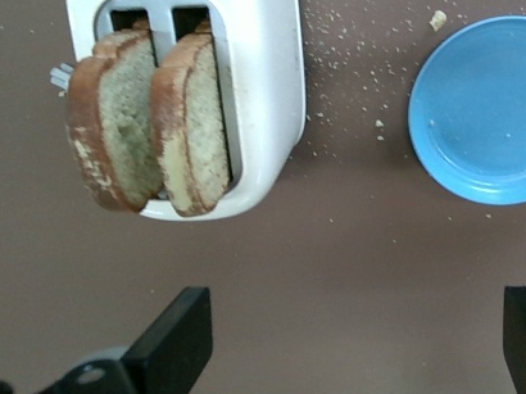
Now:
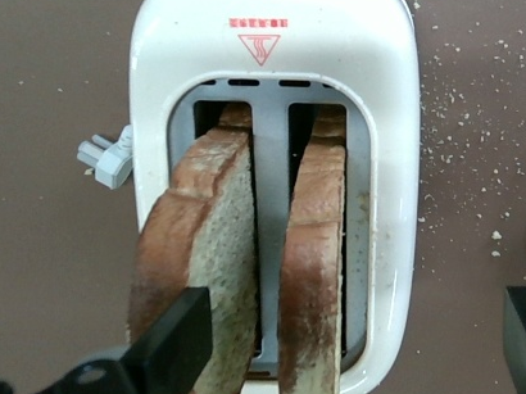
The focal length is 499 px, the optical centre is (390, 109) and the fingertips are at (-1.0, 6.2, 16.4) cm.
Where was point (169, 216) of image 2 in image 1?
[86, 65]
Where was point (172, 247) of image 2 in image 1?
[87, 78]
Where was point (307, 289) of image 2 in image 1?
[164, 95]
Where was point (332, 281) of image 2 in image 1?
[180, 93]
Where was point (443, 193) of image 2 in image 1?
[334, 92]
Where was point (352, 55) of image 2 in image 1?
out of view
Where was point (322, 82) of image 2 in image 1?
out of view
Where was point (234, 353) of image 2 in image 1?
[146, 165]
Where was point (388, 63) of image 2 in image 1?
out of view
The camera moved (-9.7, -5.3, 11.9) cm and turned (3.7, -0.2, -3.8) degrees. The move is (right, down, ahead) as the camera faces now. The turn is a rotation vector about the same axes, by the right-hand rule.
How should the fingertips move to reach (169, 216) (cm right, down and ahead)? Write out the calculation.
Match in image 1: (86, 65)
Lens distortion: small
With the camera's turn undone = (86, 65) rotated by (-3.7, 0.2, 3.8) degrees = (92, 78)
Disparity in y = 78 - 216 = -138 px
Pixels from centre = 78 - 109 = -31 px
Depth = (focal length * move down - pixels from centre * move ahead) / disparity = (499 * (-5.3) - (-31) * 11.9) / (-138) = (-2644.7 - (-368.9)) / (-138) = -2275.8 / (-138) = 16.5 cm
Right of the camera = (x - centre x) * depth / focal length = (169 - 390) * 16.5 / 499 = -7.3 cm
Down from the camera = (y - centre y) * depth / focal length = (216 - 109) * 16.5 / 499 = 3.5 cm
Offset = (right, down, depth) - fingertips = (-7.3, 3.5, 16.5) - (-1.0, 6.2, 16.4) = (-6.3, -2.7, 0.1) cm
If I closed now, would that point be between the fingertips? no
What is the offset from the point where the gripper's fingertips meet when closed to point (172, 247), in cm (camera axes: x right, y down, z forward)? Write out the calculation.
Match in image 1: (87, 78)
Lens distortion: small
With the camera's turn undone = (87, 78) rotated by (-3.7, 0.2, 3.8) degrees = (92, 90)
Disparity in y = 90 - 247 = -157 px
Pixels from centre = 90 - 109 = -19 px
Depth = (focal length * move down - pixels from centre * move ahead) / disparity = (499 * (-5.3) - (-19) * 11.9) / (-157) = (-2644.7 - (-226.1)) / (-157) = -2418.6 / (-157) = 15.4 cm
Right of the camera = (x - centre x) * depth / focal length = (172 - 390) * 15.4 / 499 = -6.7 cm
Down from the camera = (y - centre y) * depth / focal length = (247 - 109) * 15.4 / 499 = 4.3 cm
Offset = (right, down, depth) - fingertips = (-6.7, 4.3, 15.4) - (-1.0, 6.2, 16.4) = (-5.7, -1.9, -1.0) cm
If I closed now, would that point be between the fingertips? no
